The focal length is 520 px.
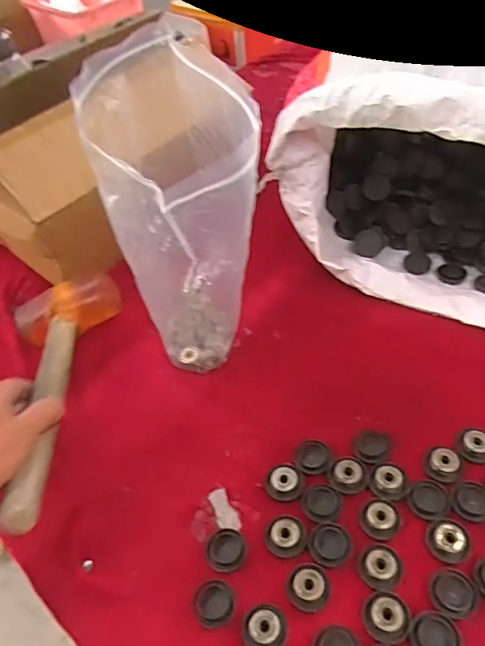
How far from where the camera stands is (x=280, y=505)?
438 mm

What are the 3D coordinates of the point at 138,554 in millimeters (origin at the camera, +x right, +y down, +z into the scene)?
(-85, 189, 421)

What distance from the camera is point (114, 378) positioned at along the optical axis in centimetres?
53.4

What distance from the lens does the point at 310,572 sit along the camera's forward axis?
0.39 meters

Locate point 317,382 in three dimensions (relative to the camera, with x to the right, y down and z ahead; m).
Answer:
(0.077, 0.061, 0.532)

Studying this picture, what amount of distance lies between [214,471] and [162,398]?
97 millimetres

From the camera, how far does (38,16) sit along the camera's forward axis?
1.15m

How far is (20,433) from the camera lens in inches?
16.05

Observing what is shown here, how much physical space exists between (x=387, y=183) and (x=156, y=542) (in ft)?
1.61

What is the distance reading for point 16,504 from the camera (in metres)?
0.38

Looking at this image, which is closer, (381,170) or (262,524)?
(262,524)

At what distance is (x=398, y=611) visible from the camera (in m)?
0.37

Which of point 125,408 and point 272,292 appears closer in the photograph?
point 125,408

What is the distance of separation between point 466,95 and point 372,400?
0.30 meters

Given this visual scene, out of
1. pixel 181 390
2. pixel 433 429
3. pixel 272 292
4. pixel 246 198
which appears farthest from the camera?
pixel 272 292

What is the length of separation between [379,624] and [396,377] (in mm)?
231

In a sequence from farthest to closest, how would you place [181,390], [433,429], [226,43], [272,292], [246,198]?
[226,43], [272,292], [181,390], [433,429], [246,198]

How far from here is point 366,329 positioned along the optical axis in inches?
22.19

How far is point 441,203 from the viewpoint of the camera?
62.4 centimetres

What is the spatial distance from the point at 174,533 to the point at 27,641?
0.82 metres

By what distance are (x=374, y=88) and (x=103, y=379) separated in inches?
15.57

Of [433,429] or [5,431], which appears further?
[433,429]

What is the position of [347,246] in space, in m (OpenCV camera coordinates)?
(0.131, -0.095, 0.643)
